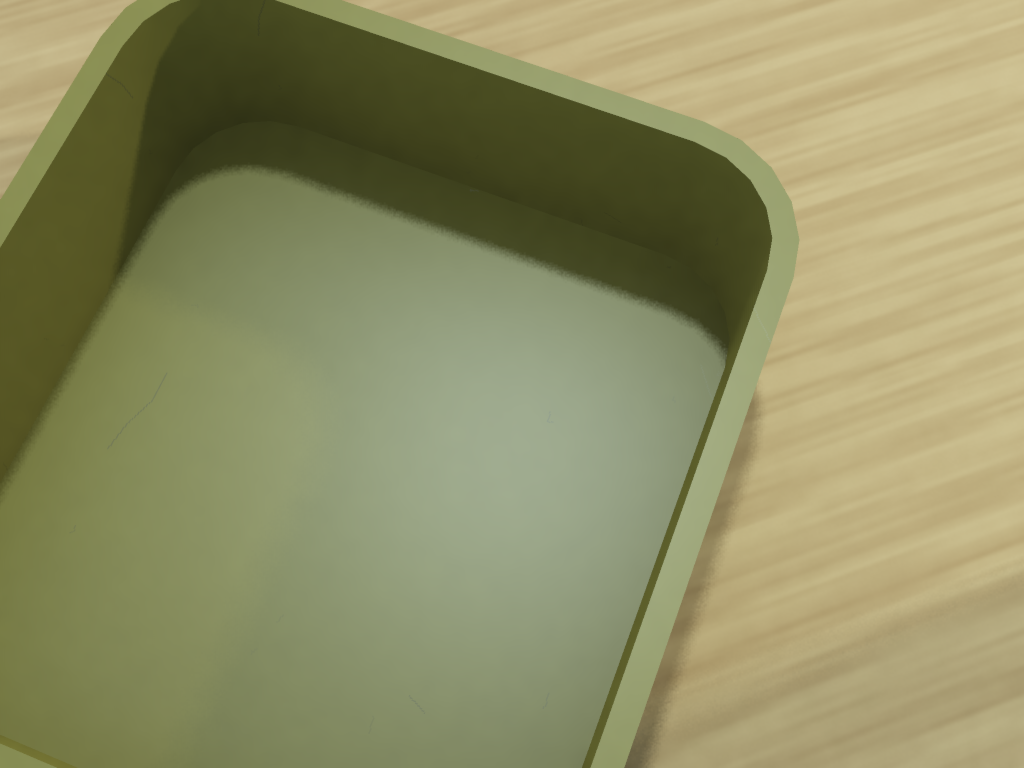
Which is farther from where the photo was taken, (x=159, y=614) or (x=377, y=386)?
(x=377, y=386)

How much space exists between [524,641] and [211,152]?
143 millimetres

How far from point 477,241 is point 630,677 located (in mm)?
126

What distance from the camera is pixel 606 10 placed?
34.4 centimetres

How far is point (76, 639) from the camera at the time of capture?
278mm

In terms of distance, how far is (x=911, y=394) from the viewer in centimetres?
30.5

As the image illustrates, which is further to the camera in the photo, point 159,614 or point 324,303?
point 324,303

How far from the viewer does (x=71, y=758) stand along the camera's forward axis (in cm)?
26.9

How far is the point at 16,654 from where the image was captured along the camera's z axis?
0.277 metres

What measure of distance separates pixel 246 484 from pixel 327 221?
0.224ft

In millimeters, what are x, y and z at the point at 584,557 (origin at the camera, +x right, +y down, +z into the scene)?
(16, 38, 286)

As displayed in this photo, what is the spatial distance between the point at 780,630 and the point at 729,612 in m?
0.012

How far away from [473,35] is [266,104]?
5.9 cm

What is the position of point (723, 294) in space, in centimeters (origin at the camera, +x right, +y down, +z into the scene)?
(5.0, -2.1, 30.5)

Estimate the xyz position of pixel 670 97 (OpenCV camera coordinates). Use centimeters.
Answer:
(4.1, -7.4, 33.4)

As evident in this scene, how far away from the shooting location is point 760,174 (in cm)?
26.5

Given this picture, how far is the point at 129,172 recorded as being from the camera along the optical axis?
298 millimetres

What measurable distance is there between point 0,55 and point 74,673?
0.535 ft

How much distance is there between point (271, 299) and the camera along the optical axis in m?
0.308

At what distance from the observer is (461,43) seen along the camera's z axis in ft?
0.905
